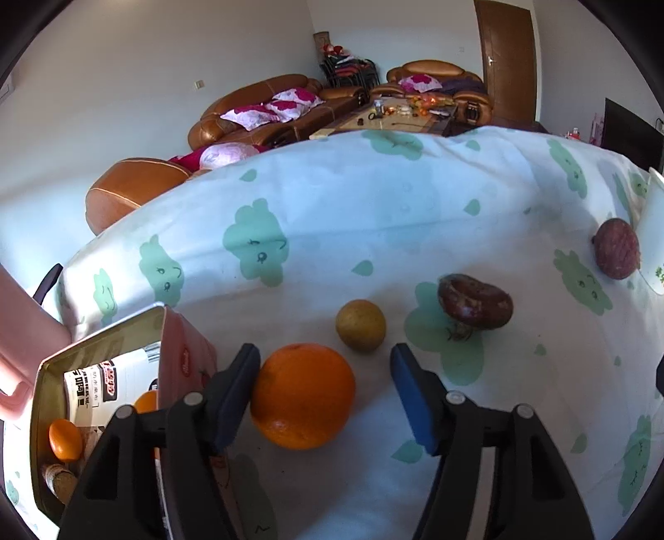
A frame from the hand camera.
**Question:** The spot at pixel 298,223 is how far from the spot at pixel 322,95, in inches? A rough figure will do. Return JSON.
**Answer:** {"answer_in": 135}

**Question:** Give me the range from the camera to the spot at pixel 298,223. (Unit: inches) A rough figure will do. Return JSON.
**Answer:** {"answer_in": 6}

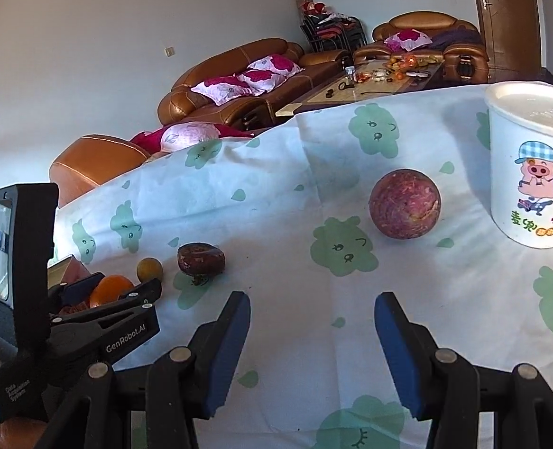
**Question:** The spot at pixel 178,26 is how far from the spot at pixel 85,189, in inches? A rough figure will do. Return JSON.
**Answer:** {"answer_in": 87}

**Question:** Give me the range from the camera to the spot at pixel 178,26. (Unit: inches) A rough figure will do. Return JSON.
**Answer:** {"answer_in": 93}

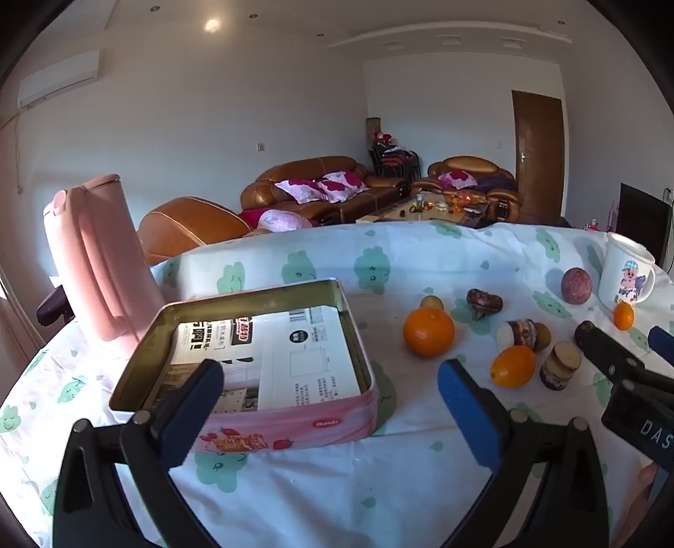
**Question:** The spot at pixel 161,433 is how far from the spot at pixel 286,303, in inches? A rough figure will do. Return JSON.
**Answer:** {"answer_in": 9}

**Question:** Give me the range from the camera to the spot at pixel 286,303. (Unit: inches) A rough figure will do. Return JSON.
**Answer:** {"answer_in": 11}

